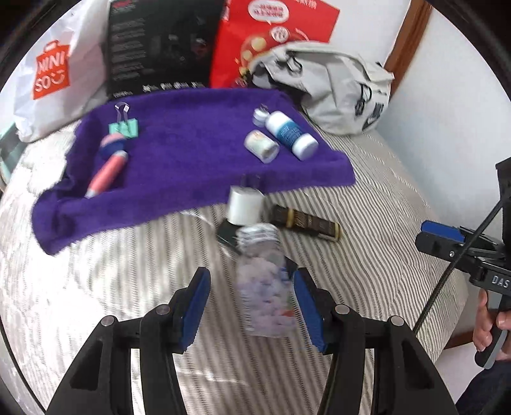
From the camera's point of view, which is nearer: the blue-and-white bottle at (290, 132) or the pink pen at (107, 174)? I'd say the pink pen.
